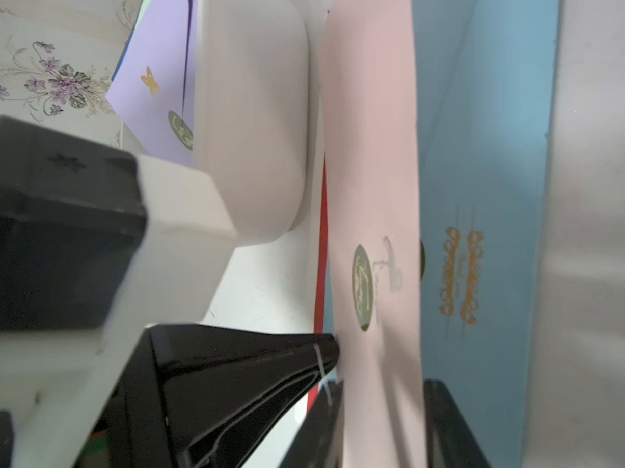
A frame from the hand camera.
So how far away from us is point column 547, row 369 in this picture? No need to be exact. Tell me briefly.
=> The z-distance from the camera to point column 547, row 369 is 10 cm.
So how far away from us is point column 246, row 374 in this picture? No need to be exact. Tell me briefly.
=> The z-distance from the camera to point column 246, row 374 is 14 cm.
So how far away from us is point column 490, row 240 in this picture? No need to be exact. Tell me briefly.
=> The z-distance from the camera to point column 490, row 240 is 11 cm.
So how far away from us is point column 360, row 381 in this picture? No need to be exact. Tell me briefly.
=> The z-distance from the camera to point column 360, row 381 is 13 cm.
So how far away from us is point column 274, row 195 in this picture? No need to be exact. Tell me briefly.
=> The z-distance from the camera to point column 274, row 195 is 19 cm.
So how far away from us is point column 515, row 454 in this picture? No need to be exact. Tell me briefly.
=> The z-distance from the camera to point column 515, row 454 is 11 cm.
